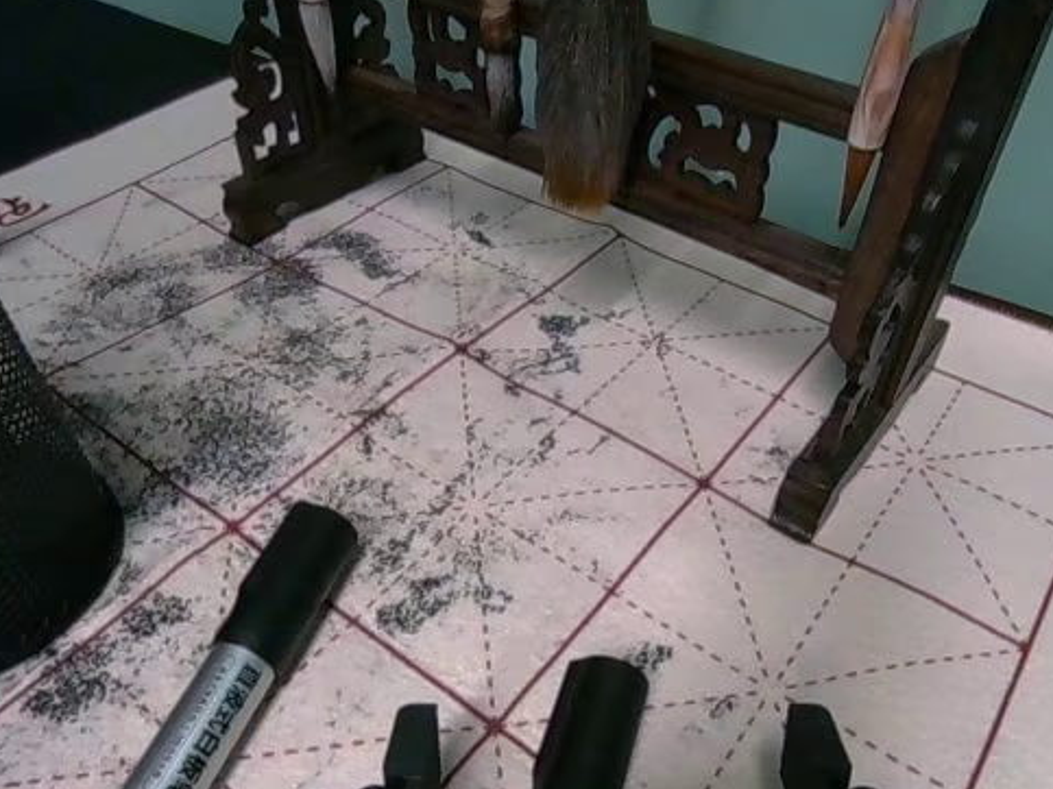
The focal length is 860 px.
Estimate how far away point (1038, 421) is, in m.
0.285
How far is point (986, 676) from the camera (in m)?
0.218
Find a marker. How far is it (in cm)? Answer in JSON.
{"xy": [288, 589], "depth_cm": 21.5}
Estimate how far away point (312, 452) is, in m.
0.268
